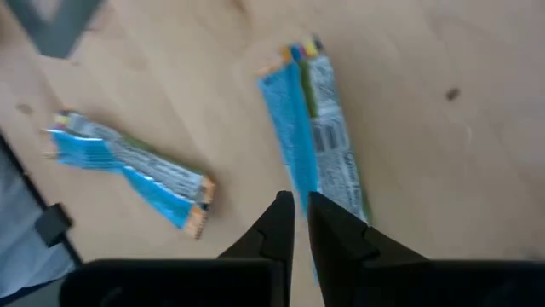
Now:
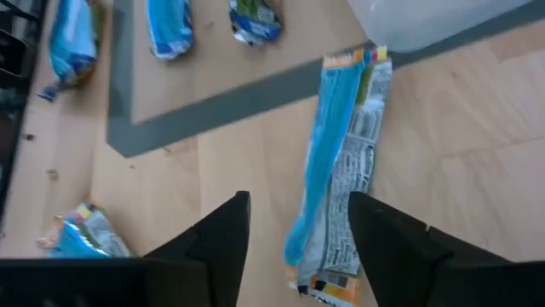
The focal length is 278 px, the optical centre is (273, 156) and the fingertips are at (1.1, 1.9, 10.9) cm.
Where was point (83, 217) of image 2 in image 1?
[63, 122]
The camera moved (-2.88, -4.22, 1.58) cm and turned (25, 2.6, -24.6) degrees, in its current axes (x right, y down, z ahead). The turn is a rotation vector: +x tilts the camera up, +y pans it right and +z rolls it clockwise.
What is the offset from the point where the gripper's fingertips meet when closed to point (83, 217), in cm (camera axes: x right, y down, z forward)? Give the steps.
In image 1: (63, 122)
Lens distortion: small
Corrected for the turn = (63, 122) rotated by (-25, -2.6, 24.6) degrees = (57, 153)
Parallax in y = 153 - 217 = -64 px
Pixels from centre = 153 - 156 = -3 px
Depth = (focal length · move down - pixels from centre · move ahead) / parallax = (278 · (-4.22) - (-3) · 1.58) / (-64) = (-1173.16 - (-4.74)) / (-64) = -1168.42 / (-64) = 18.3 cm
Right of the camera ≈ -12.7 cm
Down from the camera ≈ 4.0 cm
From the fingertips = (right, down, depth) - fingertips = (-12.7, 4.0, 18.3) - (1.1, 1.9, 10.9) = (-13.8, 2.1, 7.4) cm
Between the fingers? no
